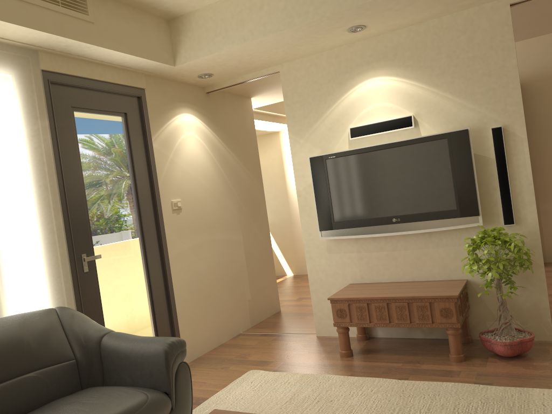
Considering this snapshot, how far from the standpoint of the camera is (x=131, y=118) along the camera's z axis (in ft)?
13.3

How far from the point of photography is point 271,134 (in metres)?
8.30

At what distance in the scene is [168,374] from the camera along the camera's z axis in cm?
261

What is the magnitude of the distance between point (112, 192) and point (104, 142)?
1.31 ft

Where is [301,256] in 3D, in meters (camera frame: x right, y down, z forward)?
(0.44, 0.86, 8.21)

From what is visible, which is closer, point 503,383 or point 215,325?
point 503,383

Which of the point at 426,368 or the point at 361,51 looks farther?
the point at 361,51

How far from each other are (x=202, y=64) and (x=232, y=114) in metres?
1.24

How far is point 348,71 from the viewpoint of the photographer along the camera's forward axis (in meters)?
4.20

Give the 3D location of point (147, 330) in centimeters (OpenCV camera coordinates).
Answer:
(-107, 103, 399)

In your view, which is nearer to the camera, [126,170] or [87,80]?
[87,80]

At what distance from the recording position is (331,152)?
422 centimetres

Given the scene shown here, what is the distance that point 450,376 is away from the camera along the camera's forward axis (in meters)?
3.22

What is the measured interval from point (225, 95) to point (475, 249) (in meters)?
3.13

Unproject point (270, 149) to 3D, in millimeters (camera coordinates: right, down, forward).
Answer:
(-99, -1011, 8336)

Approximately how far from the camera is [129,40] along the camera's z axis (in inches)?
145

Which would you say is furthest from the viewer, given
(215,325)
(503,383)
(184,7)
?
(215,325)

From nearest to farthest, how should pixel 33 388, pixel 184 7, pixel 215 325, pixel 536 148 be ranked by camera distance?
1. pixel 33 388
2. pixel 184 7
3. pixel 215 325
4. pixel 536 148

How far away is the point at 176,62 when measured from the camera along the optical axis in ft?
13.5

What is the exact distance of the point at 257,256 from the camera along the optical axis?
5.50m

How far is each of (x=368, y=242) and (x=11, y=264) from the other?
109 inches

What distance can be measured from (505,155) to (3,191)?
3509 millimetres

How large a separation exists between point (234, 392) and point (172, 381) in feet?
3.19
